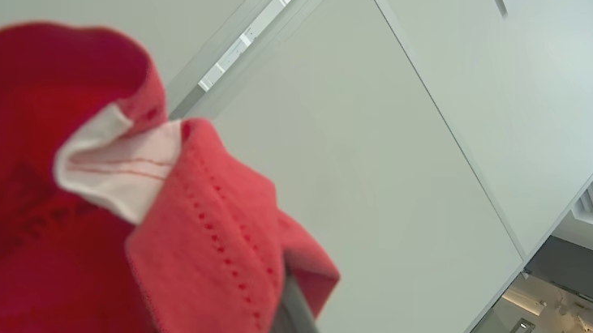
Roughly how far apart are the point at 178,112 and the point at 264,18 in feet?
0.708

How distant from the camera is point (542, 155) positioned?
1.240 meters

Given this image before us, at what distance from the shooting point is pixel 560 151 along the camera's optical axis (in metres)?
1.295

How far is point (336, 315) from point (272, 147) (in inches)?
17.52

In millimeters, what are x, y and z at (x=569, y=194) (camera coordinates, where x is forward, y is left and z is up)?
(1377, -838, -87)

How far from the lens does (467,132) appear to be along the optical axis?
1.027 metres

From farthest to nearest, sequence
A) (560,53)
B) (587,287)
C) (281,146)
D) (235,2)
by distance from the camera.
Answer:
(587,287)
(560,53)
(281,146)
(235,2)

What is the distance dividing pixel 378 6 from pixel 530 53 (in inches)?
20.54

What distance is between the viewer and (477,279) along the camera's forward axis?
3.973ft

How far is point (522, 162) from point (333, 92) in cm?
70.0

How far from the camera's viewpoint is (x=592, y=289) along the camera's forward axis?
11.535ft

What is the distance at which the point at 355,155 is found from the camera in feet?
2.735

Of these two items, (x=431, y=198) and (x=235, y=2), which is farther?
(x=431, y=198)

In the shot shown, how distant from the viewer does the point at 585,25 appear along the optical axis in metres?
1.196

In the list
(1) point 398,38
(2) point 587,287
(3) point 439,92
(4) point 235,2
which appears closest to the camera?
(4) point 235,2

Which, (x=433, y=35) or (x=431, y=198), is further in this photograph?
(x=431, y=198)

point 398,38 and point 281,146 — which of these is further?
point 398,38

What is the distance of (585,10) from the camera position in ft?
3.859

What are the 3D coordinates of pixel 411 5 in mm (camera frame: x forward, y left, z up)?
(831, -221, 315)

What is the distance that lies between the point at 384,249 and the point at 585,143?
0.832 meters

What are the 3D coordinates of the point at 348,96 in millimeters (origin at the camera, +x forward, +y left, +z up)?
(787, -95, 133)

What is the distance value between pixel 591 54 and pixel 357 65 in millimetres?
854

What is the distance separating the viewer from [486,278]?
48.72 inches
